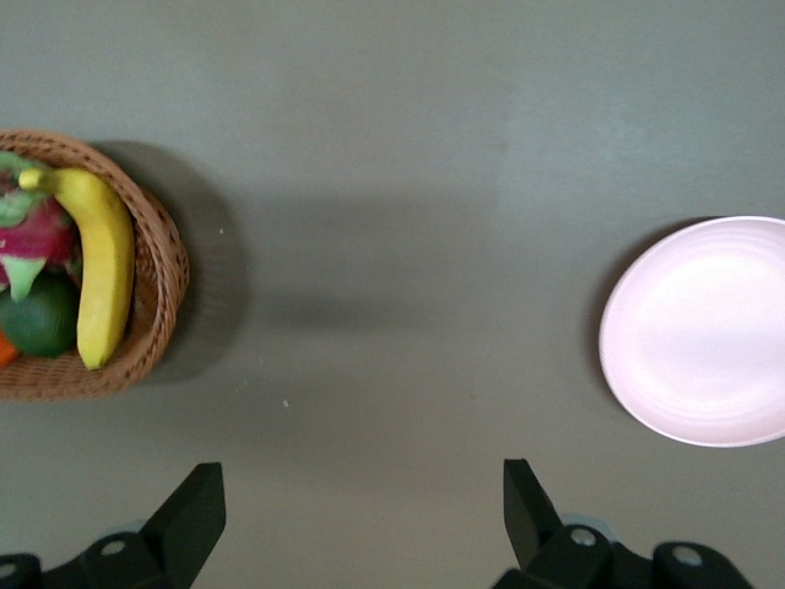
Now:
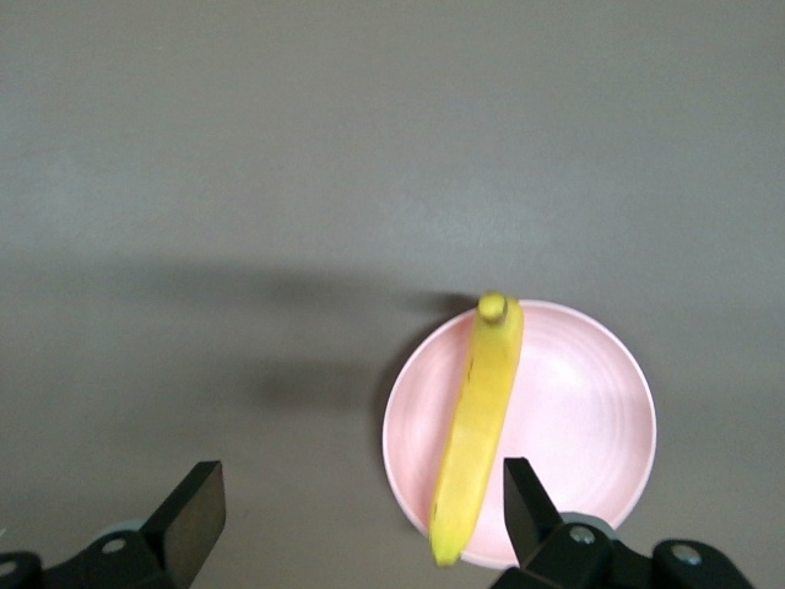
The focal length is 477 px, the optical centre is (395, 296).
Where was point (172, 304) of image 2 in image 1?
[416, 229]
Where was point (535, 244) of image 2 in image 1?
[756, 164]
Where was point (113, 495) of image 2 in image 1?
[369, 381]
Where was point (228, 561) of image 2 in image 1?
[459, 435]
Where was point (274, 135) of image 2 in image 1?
[507, 73]
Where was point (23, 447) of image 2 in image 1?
[301, 343]
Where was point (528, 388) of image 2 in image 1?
[737, 298]
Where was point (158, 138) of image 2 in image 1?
[404, 83]
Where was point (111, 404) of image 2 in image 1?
[366, 311]
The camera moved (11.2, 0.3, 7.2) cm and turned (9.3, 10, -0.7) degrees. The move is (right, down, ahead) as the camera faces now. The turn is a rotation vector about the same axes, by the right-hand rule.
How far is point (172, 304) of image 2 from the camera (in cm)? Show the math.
Match in image 1: (416, 229)
Lens distortion: small
With the camera's turn undone = (416, 229) rotated by (-9.3, -10, 0.7) degrees = (333, 307)
Disparity in x = 333 − 172 = 161 px
Pixels from centre = 333 − 395 = -62 px
Depth = (focal length × move right − pixels from centre × move ahead) ÷ disparity = (477 × 11.2 − (-62) × 7.2) ÷ 161 = (5342.4 − (-446.4)) ÷ 161 = 5788.8 ÷ 161 = 36.0 cm
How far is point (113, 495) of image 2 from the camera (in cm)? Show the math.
Match in image 1: (369, 381)
Lens distortion: small
With the camera's turn undone = (369, 381) rotated by (-9.3, -10, 0.7) degrees = (279, 467)
Disparity in x = 279 − 113 = 166 px
Pixels from centre = 279 − 395 = -116 px
Depth = (focal length × move right − pixels from centre × move ahead) ÷ disparity = (477 × 11.2 − (-116) × 7.2) ÷ 166 = (5342.4 − (-835.2)) ÷ 166 = 6177.6 ÷ 166 = 37.2 cm
